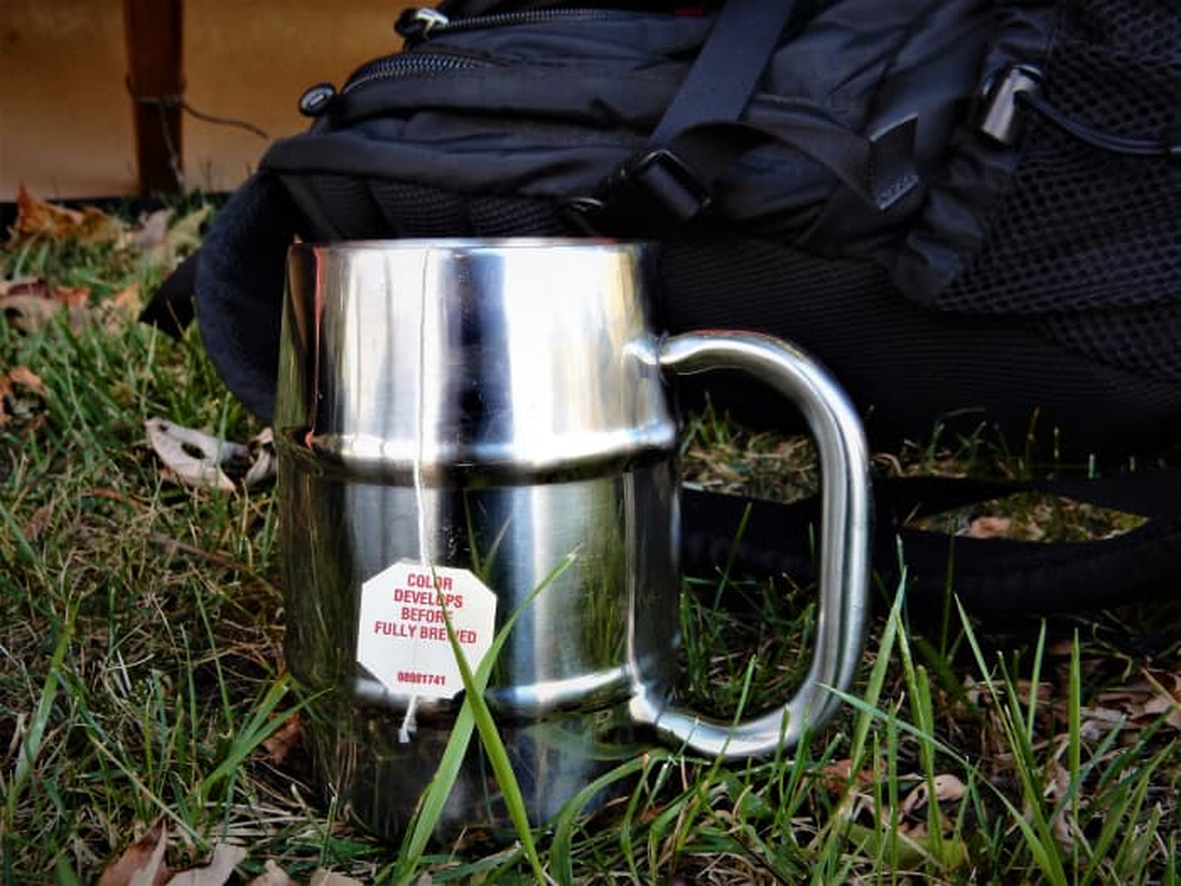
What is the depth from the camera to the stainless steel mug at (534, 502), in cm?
17.2
